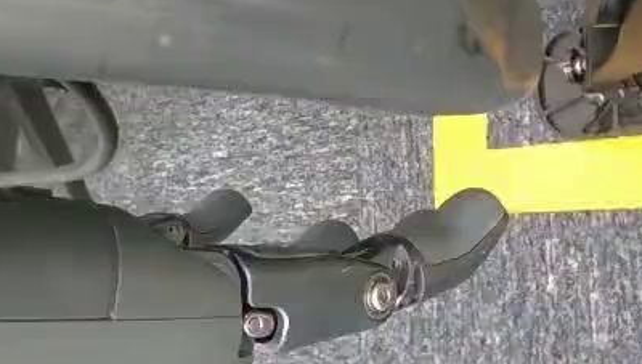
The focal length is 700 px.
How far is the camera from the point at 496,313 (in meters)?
0.681

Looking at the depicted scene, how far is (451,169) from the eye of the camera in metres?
0.725

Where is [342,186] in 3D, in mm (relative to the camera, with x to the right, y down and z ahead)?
(25, 5, 821)

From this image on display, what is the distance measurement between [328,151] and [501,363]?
0.315m

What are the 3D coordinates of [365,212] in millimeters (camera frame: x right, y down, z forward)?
(50, 34, 798)

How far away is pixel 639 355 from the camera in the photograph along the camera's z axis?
1.935 feet

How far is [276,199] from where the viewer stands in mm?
887

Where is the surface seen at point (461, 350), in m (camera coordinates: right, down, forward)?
(0.141, 0.169, 0.706)

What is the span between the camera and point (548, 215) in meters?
0.652

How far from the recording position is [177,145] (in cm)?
101.4

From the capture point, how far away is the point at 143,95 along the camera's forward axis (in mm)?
1075

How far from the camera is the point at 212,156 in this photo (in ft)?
3.178

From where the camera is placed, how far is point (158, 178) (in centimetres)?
103.7
